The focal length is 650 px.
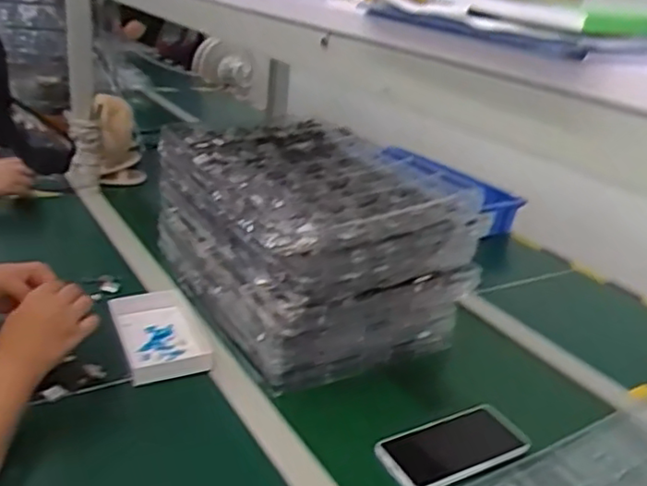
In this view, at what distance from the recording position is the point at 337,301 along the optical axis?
0.775m

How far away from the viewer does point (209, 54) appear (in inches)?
107.06

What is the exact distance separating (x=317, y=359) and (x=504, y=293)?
467 mm

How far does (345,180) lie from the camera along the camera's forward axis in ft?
3.010

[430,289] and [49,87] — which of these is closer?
[430,289]

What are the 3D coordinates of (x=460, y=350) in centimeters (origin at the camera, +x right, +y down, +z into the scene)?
(19.4, 15.3, 91.7)

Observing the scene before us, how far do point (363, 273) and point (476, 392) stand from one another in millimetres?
269

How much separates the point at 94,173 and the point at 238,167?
46.7 centimetres

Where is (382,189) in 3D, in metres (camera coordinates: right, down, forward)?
(0.082, -0.074, 0.897)

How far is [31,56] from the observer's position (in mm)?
1499

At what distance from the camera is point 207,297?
914 mm

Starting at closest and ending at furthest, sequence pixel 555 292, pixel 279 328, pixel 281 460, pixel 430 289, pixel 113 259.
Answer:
pixel 281 460
pixel 279 328
pixel 430 289
pixel 113 259
pixel 555 292

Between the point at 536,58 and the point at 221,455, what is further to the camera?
the point at 221,455

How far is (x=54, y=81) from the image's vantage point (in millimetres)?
1534

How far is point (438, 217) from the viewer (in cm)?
82.2

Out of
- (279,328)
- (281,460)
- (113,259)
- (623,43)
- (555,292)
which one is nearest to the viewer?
(623,43)

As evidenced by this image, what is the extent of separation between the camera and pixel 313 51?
0.567 meters

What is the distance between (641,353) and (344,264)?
0.629m

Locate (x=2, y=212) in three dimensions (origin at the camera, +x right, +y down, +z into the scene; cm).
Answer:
(-56.0, -5.2, 112.6)

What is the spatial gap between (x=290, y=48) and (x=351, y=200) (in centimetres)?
28.8

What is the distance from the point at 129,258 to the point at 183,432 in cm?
41.1

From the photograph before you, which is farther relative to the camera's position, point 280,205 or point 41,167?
point 280,205

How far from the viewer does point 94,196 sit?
125.6cm
